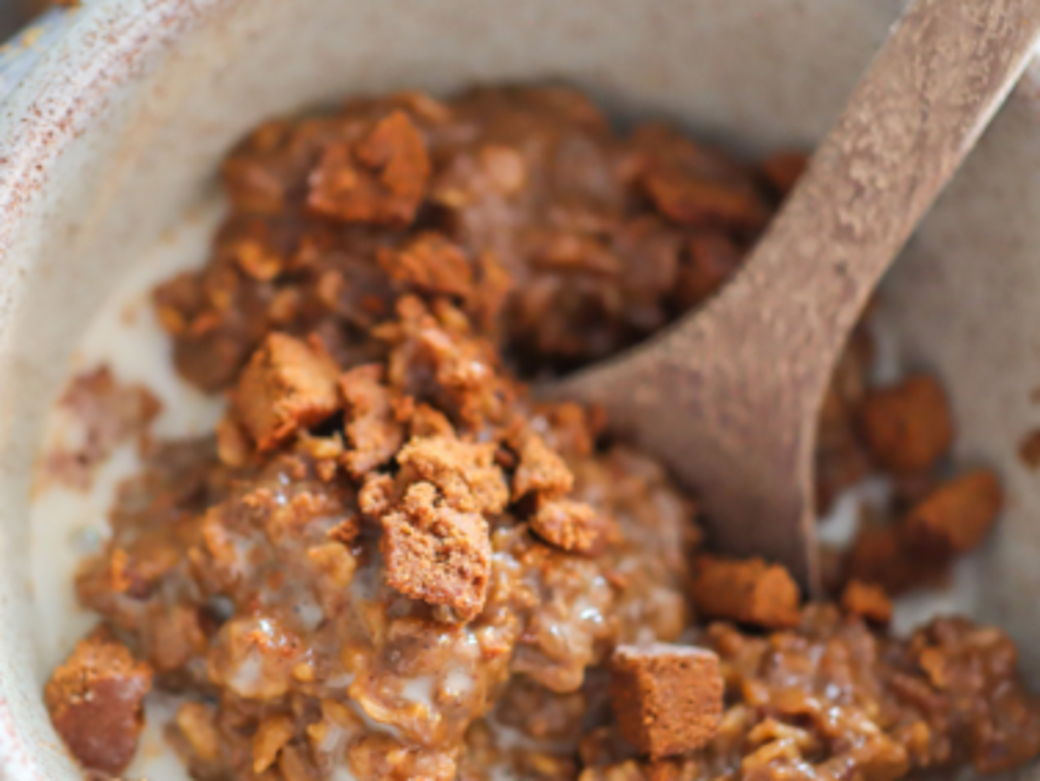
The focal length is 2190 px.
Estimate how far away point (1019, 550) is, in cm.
24.6
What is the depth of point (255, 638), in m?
0.220
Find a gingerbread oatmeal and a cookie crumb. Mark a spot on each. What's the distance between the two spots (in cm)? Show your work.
Gingerbread oatmeal: pixel (511, 569), depth ≈ 22.5 cm
Cookie crumb: pixel (100, 702), depth ≈ 22.4 cm
Offset across the image ≈ 4.4 cm
Depth offset = 22.5 - 22.4 = 0.1 cm
Total distance = √(offset across the image² + depth offset²) = √(4.4² + 0.1²) = 4.4 cm
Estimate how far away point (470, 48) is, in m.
0.247
